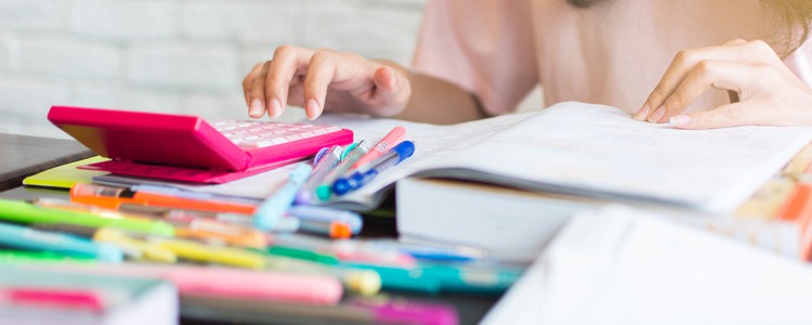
How wide do my fingers need to spread to hold the marker near 224,281 in mm?
Answer: 14 millimetres
From the image, estimate how long the pink calculator really is. Measure in mm.
Answer: 184 millimetres
How long is the marker near 224,281 in mm?
Answer: 147 millimetres
Which is the more distant of the pink calculator and the marker near 224,281?
Answer: The pink calculator
